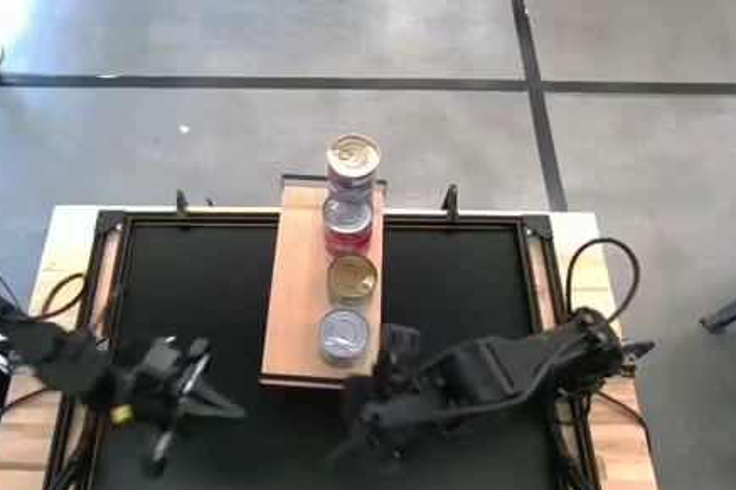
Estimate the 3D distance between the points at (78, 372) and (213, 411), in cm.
15.7
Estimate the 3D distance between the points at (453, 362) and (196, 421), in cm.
31.7
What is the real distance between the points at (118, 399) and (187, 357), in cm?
9.7
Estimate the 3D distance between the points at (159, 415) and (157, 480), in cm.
7.5
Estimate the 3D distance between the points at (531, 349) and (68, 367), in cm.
48.9
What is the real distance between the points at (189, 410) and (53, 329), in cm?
20.9
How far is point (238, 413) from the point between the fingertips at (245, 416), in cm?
1.0
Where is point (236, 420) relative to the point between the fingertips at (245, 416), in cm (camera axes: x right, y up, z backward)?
-1.0, -0.3, 0.3
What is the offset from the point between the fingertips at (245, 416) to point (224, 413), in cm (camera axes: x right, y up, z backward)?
-2.3, 0.6, 0.9
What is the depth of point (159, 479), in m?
0.597
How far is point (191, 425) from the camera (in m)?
0.648
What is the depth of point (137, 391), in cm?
61.9
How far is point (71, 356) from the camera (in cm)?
57.8
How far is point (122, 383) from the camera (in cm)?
64.0
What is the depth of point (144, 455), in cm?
57.2
